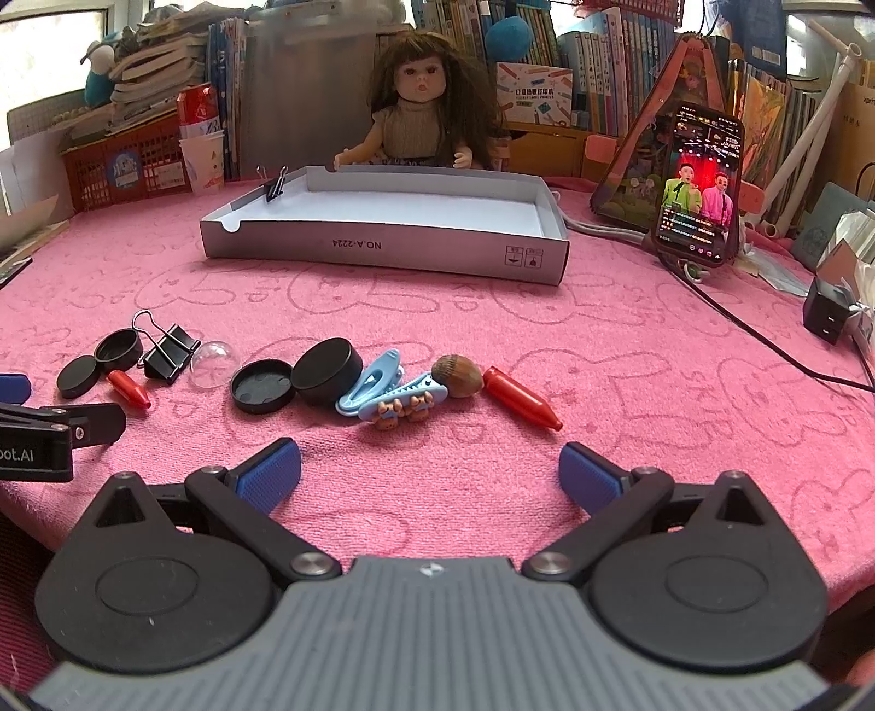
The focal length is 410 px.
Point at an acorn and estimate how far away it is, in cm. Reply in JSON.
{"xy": [457, 373], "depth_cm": 18.0}
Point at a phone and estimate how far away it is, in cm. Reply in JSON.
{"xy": [697, 215], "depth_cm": 31.1}
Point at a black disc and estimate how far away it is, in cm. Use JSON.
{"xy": [262, 388], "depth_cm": 18.8}
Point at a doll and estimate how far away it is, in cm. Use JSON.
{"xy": [436, 112], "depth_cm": 47.6}
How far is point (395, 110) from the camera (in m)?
0.488
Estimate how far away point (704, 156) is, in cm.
30.2
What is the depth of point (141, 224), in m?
0.436
